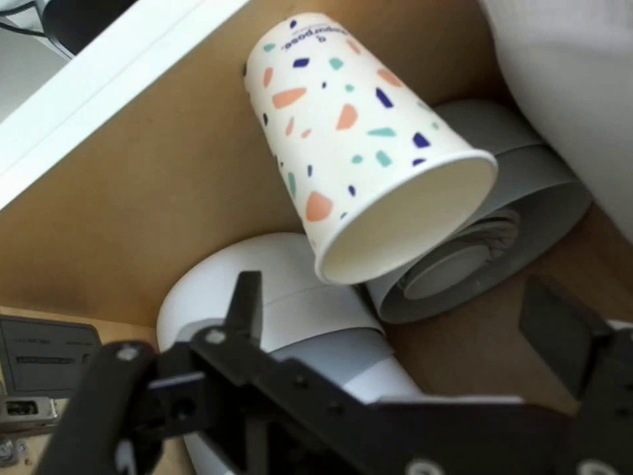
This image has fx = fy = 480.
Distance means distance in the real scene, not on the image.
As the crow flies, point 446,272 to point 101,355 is 290 millimeters.
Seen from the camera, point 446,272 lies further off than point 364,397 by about 48 millimeters.
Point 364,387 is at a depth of 314 millimeters.
